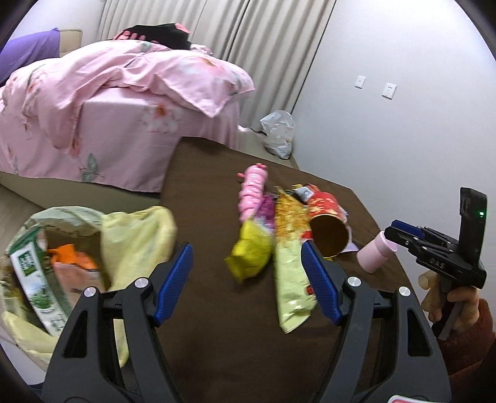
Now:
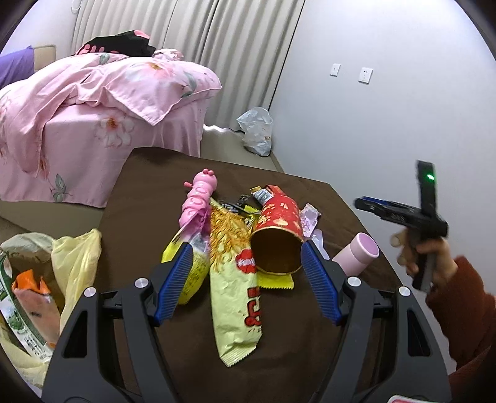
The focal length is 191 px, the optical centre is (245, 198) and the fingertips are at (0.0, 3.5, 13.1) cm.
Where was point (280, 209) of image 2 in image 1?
[327, 202]
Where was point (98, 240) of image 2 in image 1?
[172, 216]
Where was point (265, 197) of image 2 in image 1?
[306, 193]
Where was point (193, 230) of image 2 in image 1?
[258, 213]
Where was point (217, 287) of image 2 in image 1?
[284, 260]
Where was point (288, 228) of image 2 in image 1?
[339, 217]
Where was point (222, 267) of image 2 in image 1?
[290, 243]
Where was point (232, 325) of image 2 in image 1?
[296, 293]
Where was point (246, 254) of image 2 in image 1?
[308, 234]
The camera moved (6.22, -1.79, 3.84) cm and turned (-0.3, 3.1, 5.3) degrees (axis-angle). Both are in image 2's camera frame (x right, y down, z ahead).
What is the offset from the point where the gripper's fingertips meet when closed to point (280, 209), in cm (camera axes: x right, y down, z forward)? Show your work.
Same point in image 1: (327, 202)
Lens distortion: too large to triangulate
Depth ≈ 21.4 cm
Right of the camera = (x − centre x) × depth ÷ focal length = (280 − 245) × 21.4 ÷ 191 = 3.9 cm
Down from the camera = (y − centre y) × depth ÷ focal length = (209 − 198) × 21.4 ÷ 191 = 1.2 cm
From the fingertips = (right, down, depth) − fingertips = (3.9, 1.2, 21.4) − (0.0, 3.5, 13.1) = (3.9, -2.3, 8.3) cm
Between the fingers? no
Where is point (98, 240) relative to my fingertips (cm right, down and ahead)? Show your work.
Same point in image 1: (172, 216)
Lens distortion: too large to triangulate
Depth ≈ 15.0 cm
Right of the camera ≈ -15.2 cm
Down from the camera ≈ 4.4 cm
From the fingertips = (right, down, depth) − fingertips = (-15.2, 4.4, 15.0) − (0.0, 3.5, 13.1) = (-15.2, 0.9, 1.9) cm
Between the fingers? no
